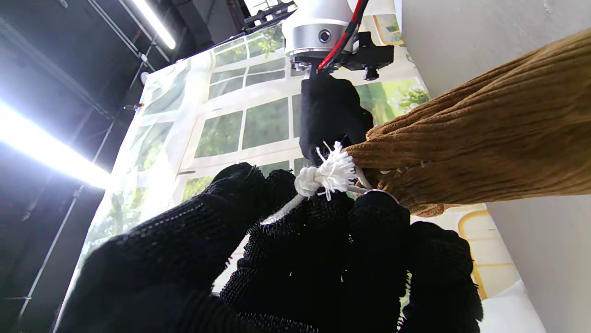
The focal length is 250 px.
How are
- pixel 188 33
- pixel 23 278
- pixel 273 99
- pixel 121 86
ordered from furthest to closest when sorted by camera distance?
pixel 188 33 > pixel 121 86 > pixel 23 278 > pixel 273 99

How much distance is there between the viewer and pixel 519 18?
0.320 metres

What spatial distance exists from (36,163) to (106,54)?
4.299 feet

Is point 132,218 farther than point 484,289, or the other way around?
point 132,218

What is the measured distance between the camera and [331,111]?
0.879ft

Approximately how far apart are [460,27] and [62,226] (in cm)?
246.9

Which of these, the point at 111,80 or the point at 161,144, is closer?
the point at 161,144

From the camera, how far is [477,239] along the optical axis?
1.636 feet

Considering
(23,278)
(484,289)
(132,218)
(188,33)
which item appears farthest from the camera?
(188,33)

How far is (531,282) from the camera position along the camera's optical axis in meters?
0.402

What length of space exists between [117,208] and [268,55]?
2.482 feet

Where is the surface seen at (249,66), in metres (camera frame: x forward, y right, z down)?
(0.985, -0.155, -0.431)

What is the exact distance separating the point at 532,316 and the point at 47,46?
3.128 meters

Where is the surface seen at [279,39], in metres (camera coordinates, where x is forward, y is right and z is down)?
(1.030, -0.037, -0.560)

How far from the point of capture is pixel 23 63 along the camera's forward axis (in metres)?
1.853

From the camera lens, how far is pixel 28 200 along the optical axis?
1.694 meters

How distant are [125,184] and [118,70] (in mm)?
2363

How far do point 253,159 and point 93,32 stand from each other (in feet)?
8.943

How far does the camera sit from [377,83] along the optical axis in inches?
30.41

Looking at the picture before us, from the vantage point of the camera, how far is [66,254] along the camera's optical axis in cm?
185.6

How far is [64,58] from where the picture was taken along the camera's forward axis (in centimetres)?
210.5

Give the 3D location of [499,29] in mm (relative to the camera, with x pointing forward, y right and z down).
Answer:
(362, 308, -214)

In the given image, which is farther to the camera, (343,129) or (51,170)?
(51,170)
